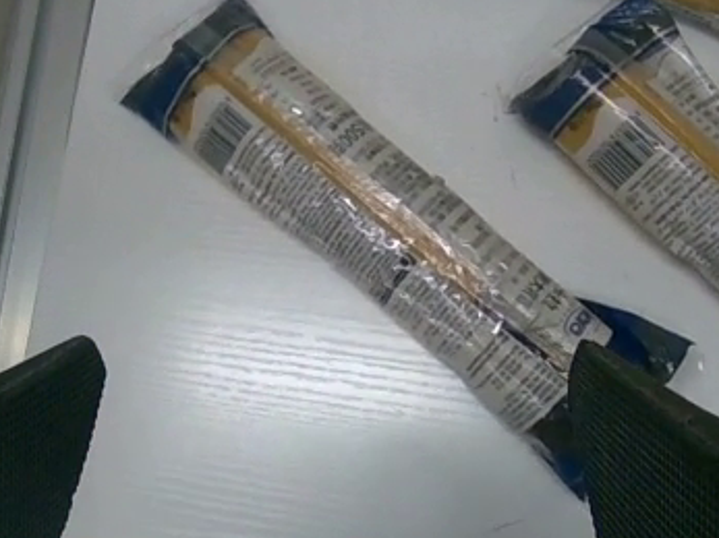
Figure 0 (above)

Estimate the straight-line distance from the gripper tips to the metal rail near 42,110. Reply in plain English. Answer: 33.7 centimeters, roughly.
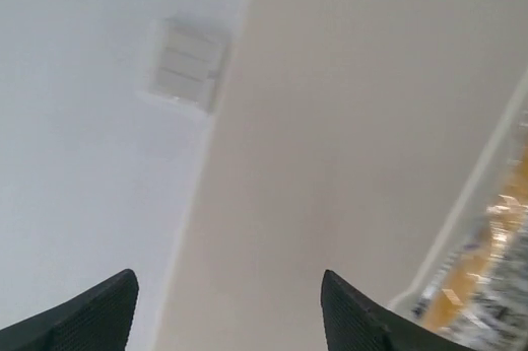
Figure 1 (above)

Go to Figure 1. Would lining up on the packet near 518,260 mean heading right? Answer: Yes
